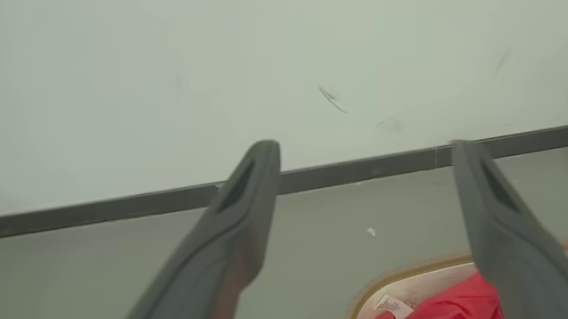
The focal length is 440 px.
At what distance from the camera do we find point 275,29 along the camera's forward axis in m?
0.55

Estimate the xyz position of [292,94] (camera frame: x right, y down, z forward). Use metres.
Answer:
(0.011, -0.089, 0.616)

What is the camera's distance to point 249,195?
93mm

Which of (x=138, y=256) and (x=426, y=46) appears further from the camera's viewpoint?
(x=138, y=256)

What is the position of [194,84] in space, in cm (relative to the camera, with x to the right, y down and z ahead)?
(-11.7, -10.1, 61.1)

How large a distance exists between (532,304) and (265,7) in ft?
1.69

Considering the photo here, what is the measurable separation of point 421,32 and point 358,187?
10.73 inches

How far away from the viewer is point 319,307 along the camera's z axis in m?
0.57

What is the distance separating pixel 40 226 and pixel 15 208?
4.7 cm

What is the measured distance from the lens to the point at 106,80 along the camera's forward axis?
24.16 inches

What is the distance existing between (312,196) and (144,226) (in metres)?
0.26

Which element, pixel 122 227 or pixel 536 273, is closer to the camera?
pixel 536 273

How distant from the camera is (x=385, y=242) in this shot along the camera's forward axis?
24.28 inches

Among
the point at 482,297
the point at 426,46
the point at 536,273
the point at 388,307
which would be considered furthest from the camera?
the point at 426,46

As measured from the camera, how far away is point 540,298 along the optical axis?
6.2 centimetres

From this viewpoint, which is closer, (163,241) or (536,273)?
(536,273)

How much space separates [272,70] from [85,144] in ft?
0.97

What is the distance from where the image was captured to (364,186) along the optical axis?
70.0 centimetres

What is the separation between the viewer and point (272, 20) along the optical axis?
0.54 meters

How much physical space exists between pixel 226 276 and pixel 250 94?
54.9cm

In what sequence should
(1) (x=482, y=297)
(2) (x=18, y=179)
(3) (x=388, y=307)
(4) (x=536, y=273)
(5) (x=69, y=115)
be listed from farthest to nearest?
(2) (x=18, y=179)
(5) (x=69, y=115)
(3) (x=388, y=307)
(1) (x=482, y=297)
(4) (x=536, y=273)

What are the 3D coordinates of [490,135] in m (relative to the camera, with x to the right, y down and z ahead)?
(0.323, -0.032, 0.650)

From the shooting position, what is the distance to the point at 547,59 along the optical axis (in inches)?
21.83
